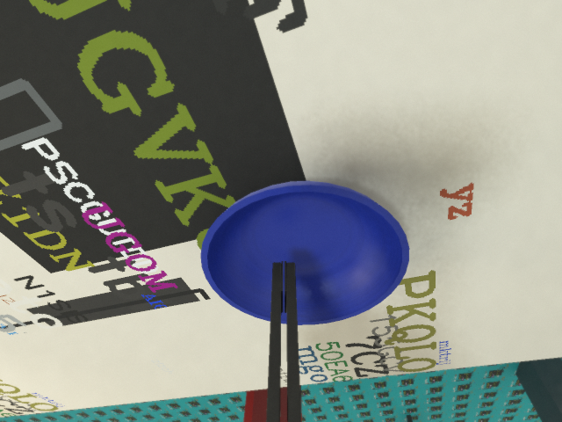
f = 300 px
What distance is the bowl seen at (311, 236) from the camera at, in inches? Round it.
6

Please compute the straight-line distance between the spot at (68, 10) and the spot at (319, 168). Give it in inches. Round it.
4

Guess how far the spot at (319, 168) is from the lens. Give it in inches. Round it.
5

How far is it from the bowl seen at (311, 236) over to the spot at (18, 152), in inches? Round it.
6

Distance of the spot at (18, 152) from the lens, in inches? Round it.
5

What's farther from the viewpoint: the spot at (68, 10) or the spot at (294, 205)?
spot at (294, 205)

